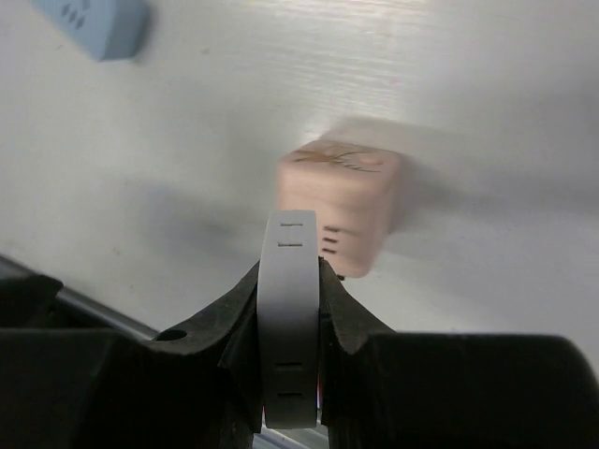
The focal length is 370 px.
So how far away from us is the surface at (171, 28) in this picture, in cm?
24.2 cm.
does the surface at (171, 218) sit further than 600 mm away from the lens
No.
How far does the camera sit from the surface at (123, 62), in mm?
268 mm.
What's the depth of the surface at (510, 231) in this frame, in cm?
20.7 cm.
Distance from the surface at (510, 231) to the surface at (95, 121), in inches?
12.5 in.
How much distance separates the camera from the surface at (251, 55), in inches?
8.9 in.
